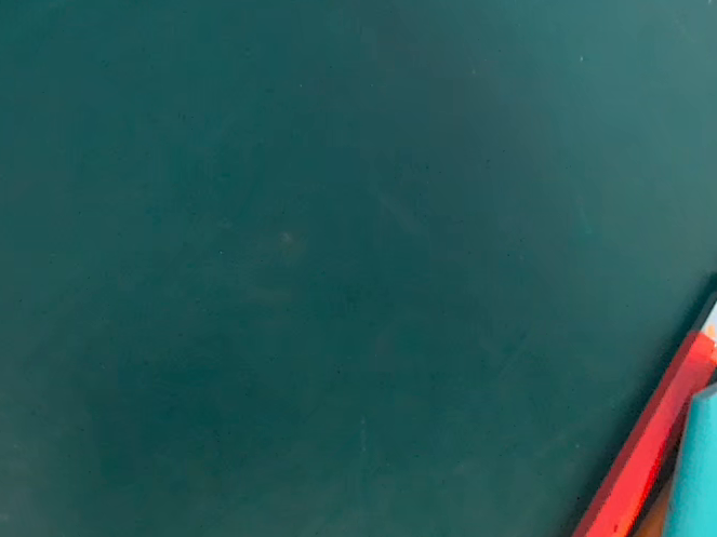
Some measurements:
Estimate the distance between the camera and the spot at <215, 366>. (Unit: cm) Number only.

17.1

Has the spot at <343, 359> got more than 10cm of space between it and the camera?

yes

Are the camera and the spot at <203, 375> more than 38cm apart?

no

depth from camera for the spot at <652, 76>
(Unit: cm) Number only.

20.7

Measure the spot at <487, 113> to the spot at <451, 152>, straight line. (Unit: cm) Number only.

1.5

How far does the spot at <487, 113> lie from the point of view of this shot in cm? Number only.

19.2

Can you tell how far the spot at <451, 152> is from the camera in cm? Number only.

18.8

